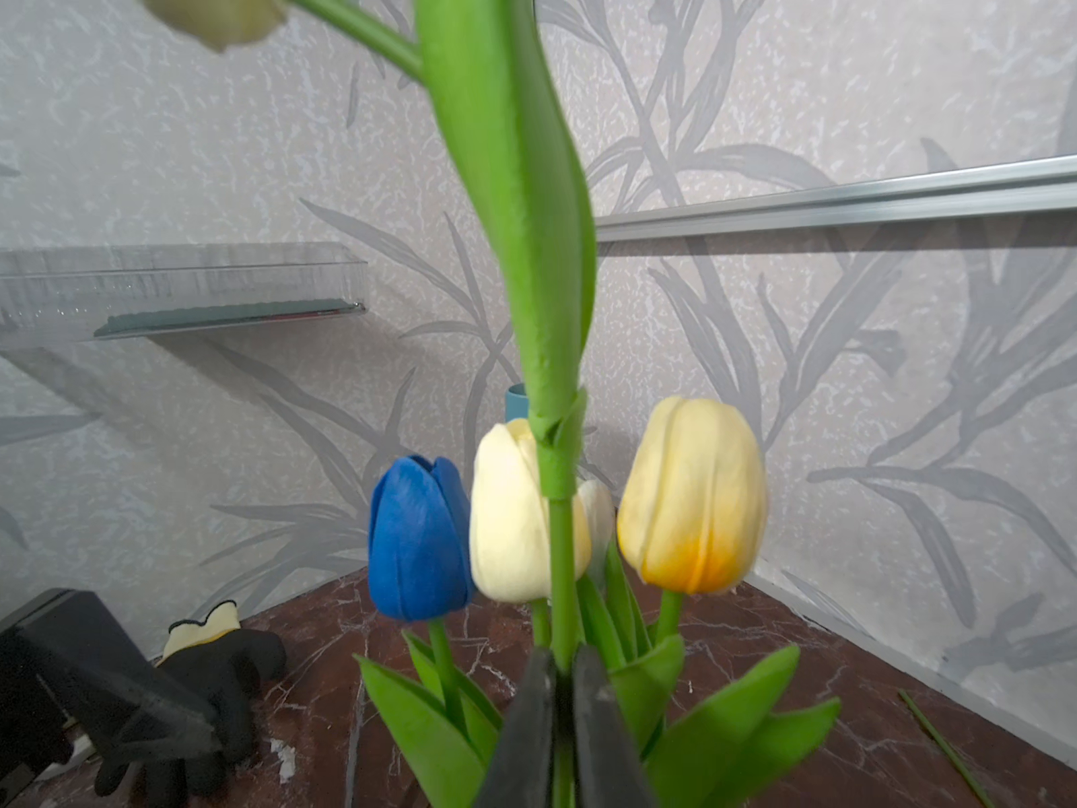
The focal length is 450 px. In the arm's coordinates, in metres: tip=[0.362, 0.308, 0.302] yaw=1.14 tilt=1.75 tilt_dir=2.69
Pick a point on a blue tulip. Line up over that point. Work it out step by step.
Blue tulip: at (419, 523)
Spot straight below the gripper: (562, 665)
Gap right in the image ≈ -0.037 m
Gap up in the image ≈ 0.033 m
Image right, in the arm's axes = (cos(yaw), sin(yaw)) = (cos(1.14), sin(1.14)) = (0.418, 0.909)
Image up, in the arm's axes = (-sin(yaw), cos(yaw)) = (-0.909, 0.418)
Move = gap right × image right + gap up × image up = -0.037 × (0.418, 0.909) + 0.033 × (-0.909, 0.418) = (-0.045, -0.020) m
Target = tip + move = (0.362, 0.308) + (-0.045, -0.020) = (0.317, 0.288) m
Length of the move = √((-0.045)² + (-0.020)²) = 0.049 m
Already lined up (within 0.02 m)? 0.049 ≥ 0.02, so no
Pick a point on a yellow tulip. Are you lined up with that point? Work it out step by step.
Yellow tulip: at (692, 506)
Spot straight below the gripper: (562, 665)
Gap right in the image ≈ 0.031 m
Gap up in the image ≈ 0.014 m
Image right, in the arm's axes = (cos(yaw), sin(yaw)) = (cos(1.14), sin(1.14)) = (0.418, 0.909)
Image up, in the arm's axes = (-sin(yaw), cos(yaw)) = (-0.909, 0.418)
Move = gap right × image right + gap up × image up = 0.031 × (0.418, 0.909) + 0.014 × (-0.909, 0.418) = (0.000, 0.034) m
Target = tip + move = (0.362, 0.308) + (0.000, 0.034) = (0.362, 0.342) m
Length of the move = √(0.000² + 0.034²) = 0.034 m
Lined up (within 0.02 m)? 0.034 ≥ 0.02, so no
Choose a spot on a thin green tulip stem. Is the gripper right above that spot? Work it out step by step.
Thin green tulip stem: at (441, 649)
Spot straight below the gripper: (562, 665)
Gap right in the image ≈ -0.040 m
Gap up in the image ≈ 0.041 m
Image right, in the arm's axes = (cos(yaw), sin(yaw)) = (cos(1.14), sin(1.14)) = (0.418, 0.909)
Image up, in the arm's axes = (-sin(yaw), cos(yaw)) = (-0.909, 0.418)
Move = gap right × image right + gap up × image up = -0.040 × (0.418, 0.909) + 0.041 × (-0.909, 0.418) = (-0.054, -0.019) m
Target = tip + move = (0.362, 0.308) + (-0.054, -0.019) = (0.308, 0.289) m
Length of the move = √((-0.054)² + (-0.019)²) = 0.057 m
Lined up (within 0.02 m)? 0.057 ≥ 0.02, so no
